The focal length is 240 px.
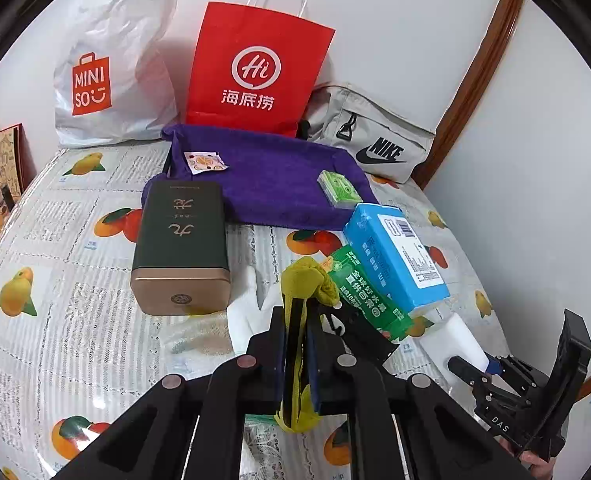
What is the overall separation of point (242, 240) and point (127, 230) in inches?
5.56

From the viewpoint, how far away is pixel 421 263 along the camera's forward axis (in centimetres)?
27.4

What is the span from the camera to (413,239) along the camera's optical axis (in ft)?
0.997

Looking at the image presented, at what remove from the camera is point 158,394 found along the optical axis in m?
0.051

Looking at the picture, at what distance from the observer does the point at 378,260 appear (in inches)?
11.06

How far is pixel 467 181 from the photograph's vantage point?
591mm

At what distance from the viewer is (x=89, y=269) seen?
0.182 meters

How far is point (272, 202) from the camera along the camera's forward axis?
28.8 centimetres

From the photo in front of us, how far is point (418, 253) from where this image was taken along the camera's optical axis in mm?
286

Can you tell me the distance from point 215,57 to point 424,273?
0.463 metres

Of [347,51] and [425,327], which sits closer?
[425,327]

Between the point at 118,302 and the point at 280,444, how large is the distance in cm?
19.2

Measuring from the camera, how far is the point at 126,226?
0.232 metres

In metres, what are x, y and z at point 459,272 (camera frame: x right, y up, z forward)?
(0.337, -0.062, 0.410)

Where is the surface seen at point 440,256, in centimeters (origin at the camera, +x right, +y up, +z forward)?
(28.9, -2.9, 41.7)

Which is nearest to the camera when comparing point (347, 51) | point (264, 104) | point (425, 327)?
point (425, 327)

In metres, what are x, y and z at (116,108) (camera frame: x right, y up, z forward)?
(-0.277, 0.211, 0.258)

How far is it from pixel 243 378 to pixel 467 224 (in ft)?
2.514

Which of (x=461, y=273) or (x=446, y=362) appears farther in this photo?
(x=461, y=273)

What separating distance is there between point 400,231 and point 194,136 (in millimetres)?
365

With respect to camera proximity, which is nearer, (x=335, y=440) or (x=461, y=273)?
(x=335, y=440)

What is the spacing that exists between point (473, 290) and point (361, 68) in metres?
0.572

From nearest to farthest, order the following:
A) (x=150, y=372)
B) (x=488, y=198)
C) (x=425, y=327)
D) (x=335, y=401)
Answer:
(x=335, y=401) → (x=150, y=372) → (x=425, y=327) → (x=488, y=198)
